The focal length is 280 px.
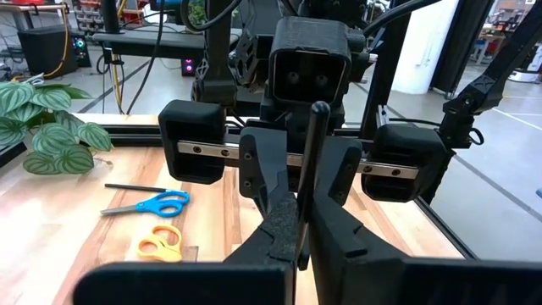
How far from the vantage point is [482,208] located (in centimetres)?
182.7

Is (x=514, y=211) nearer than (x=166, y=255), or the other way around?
(x=166, y=255)

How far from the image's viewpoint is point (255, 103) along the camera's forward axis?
1.139 meters

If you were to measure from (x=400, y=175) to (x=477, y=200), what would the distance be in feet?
7.238

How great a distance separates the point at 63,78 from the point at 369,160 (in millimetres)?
4500

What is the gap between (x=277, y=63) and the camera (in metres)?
0.166

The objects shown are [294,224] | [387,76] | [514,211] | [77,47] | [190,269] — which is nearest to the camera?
[190,269]

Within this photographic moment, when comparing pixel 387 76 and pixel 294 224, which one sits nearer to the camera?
pixel 294 224

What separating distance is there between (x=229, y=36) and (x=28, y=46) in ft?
13.869

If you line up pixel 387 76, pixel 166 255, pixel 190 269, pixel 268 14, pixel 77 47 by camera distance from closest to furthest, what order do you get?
pixel 190 269
pixel 268 14
pixel 166 255
pixel 387 76
pixel 77 47

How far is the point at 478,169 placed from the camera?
7.491 feet

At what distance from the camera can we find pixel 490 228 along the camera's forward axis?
1665mm

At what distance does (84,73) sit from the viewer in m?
3.799

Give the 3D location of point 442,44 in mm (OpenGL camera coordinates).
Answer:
(2230, 1460, -3582)

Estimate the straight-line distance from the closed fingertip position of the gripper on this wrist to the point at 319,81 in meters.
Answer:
0.095

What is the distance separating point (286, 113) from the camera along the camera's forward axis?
0.191 m

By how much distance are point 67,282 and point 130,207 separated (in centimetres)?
12.3

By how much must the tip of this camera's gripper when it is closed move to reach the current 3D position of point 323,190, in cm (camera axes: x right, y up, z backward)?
(1.8, -0.1, -4.4)

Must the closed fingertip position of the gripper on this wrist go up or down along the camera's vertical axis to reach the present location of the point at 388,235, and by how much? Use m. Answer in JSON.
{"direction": "down", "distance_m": 0.100}

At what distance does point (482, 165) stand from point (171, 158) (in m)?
2.881

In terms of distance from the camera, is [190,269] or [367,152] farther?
[367,152]

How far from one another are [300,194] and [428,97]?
4.345 meters

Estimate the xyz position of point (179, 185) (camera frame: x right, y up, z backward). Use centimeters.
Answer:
(-16.2, -5.3, -46.9)

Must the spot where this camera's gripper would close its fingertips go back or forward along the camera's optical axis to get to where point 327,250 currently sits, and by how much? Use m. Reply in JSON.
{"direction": "back", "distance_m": 0.039}

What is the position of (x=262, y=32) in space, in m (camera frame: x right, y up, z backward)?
(-0.011, 0.133, -0.297)

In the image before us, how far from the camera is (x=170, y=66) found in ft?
13.716

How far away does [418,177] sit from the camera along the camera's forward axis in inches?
7.36
